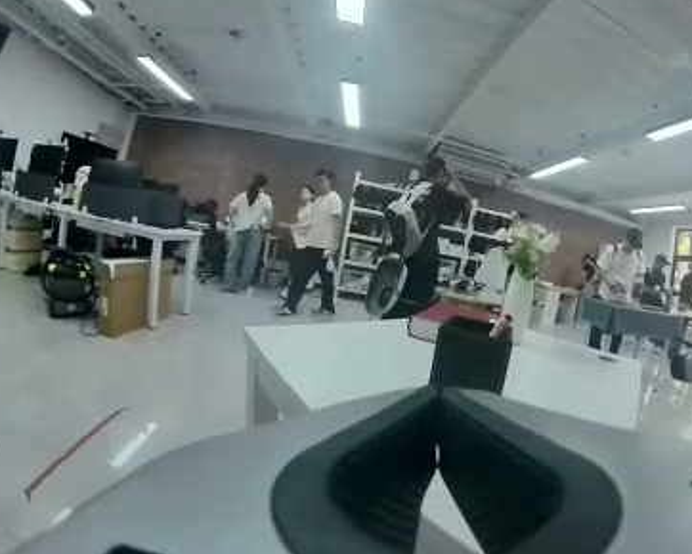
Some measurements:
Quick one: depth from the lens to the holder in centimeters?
Approximately 30 cm
